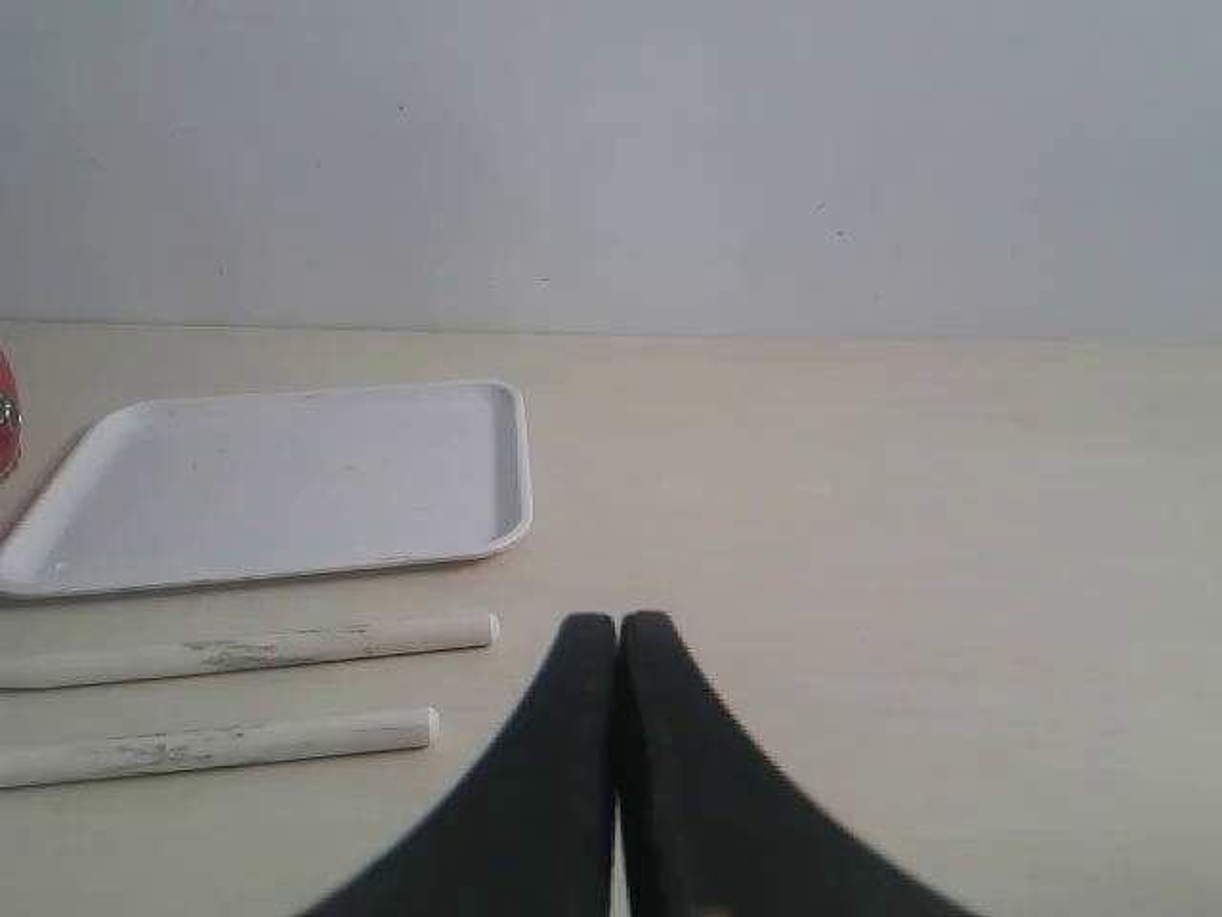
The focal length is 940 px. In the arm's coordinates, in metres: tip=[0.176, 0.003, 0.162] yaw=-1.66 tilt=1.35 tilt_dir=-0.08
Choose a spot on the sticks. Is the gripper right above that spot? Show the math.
Sticks: pixel (251, 650)
Spot straight below the gripper: below the picture
Gap right in the picture ≈ -0.158 m
Gap up in the picture ≈ 0.211 m
Picture right, in the arm's axes = (cos(yaw), sin(yaw)) = (cos(-1.66), sin(-1.66)) = (-0.089, -0.996)
Picture up, in the arm's axes = (-sin(yaw), cos(yaw)) = (0.996, -0.089)
Move = gap right × picture right + gap up × picture up = -0.158 × (-0.089, -0.996) + 0.211 × (0.996, -0.089) = (0.224, 0.139) m
Target = tip + move = (0.176, 0.003) + (0.224, 0.139) = (0.400, 0.142) m
Distance to move = √(0.224² + 0.139²) = 0.264 m
Lined up (within 0.02 m)? 0.264 ≥ 0.02, so no
